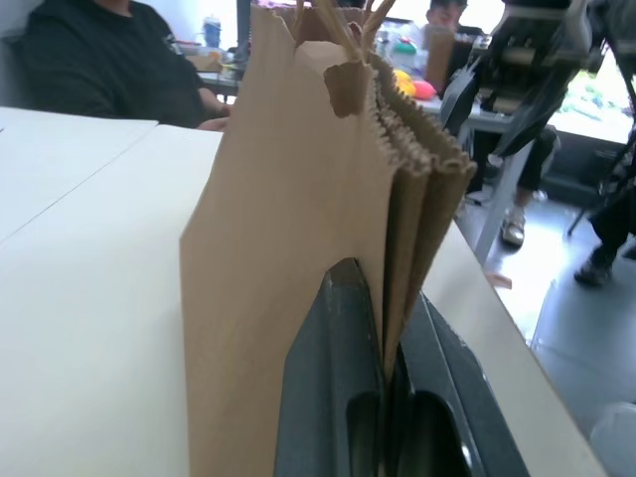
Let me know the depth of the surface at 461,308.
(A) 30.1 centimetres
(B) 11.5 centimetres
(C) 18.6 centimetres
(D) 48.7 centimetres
(A)
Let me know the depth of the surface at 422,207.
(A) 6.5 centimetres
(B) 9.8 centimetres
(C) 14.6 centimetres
(A)
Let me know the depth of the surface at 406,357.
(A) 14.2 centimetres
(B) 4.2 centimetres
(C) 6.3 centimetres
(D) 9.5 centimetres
(C)
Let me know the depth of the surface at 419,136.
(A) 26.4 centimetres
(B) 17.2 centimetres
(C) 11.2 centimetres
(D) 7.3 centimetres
(D)
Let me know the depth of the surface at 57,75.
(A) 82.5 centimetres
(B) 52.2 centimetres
(A)
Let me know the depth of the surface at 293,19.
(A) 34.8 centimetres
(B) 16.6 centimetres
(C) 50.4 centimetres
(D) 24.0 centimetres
(B)
